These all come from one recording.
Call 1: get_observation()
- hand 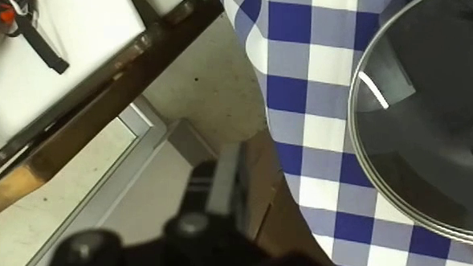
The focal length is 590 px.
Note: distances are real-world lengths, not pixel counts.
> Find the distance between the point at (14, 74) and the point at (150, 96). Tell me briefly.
Close to 27.2 in.
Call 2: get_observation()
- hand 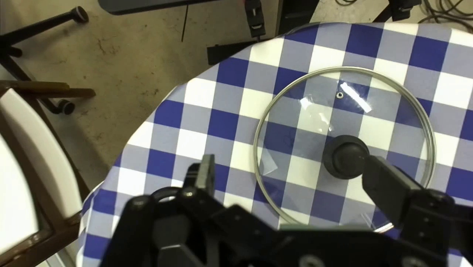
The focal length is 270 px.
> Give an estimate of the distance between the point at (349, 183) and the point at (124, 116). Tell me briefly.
roughly 42.9 in
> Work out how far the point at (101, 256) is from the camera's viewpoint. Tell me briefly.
It's about 18.0 in away.
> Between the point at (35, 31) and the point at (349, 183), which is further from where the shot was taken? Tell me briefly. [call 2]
The point at (35, 31) lies farther out.
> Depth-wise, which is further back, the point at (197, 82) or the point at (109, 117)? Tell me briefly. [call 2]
The point at (109, 117) is the more distant one.
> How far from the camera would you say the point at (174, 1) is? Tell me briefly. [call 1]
I'd estimate 38.0 in.
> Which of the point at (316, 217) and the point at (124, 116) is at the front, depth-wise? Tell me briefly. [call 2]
The point at (316, 217) is closer.
